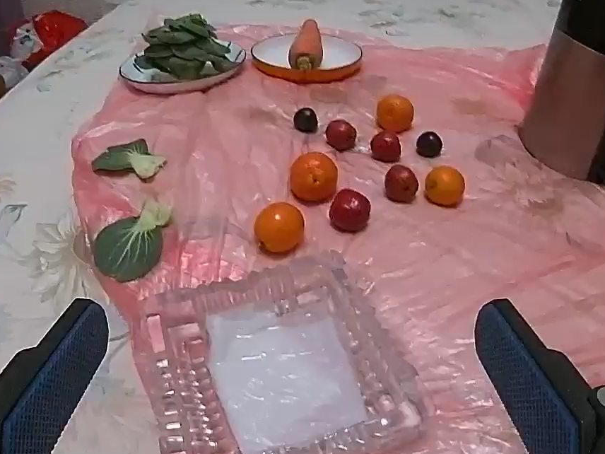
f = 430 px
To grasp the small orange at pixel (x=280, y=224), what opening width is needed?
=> 3.9 centimeters
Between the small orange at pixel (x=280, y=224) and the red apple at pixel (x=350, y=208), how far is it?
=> 6.2 centimeters
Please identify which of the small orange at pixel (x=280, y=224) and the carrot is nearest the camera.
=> The small orange
